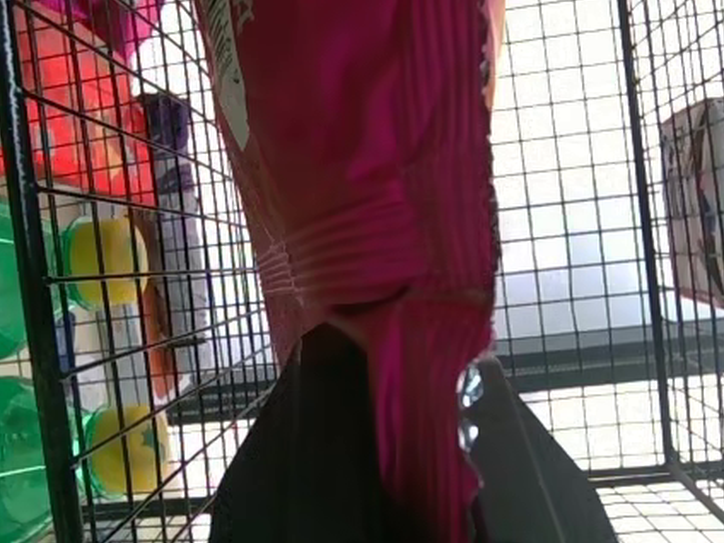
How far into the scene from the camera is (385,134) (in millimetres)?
68

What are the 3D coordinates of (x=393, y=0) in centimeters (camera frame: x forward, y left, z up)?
(6.6, -0.3, 2.6)

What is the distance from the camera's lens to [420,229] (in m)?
0.07

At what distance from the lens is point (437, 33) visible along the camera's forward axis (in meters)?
0.06

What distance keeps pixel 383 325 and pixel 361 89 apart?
2.4 centimetres

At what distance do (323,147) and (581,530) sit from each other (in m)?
0.05

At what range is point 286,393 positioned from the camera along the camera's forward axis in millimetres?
73

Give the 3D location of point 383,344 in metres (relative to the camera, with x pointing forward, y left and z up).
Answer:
(0.066, -0.002, -0.007)

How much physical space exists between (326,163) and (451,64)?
0.67 inches

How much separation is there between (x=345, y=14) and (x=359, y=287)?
0.03 m

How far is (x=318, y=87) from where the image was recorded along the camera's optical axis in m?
0.07

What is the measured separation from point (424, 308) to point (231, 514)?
0.092 ft

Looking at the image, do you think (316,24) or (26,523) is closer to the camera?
(316,24)

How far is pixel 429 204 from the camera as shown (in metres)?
0.07

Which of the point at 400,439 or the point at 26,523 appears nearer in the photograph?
the point at 400,439

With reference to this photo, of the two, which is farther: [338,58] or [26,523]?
[26,523]

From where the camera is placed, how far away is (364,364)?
0.07 metres

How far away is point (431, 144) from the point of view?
2.56 inches

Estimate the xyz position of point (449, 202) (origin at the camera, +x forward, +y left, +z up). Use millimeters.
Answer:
(64, -8, 6)

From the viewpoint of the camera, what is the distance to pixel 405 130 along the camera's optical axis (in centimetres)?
6.6

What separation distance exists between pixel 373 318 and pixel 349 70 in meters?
0.03
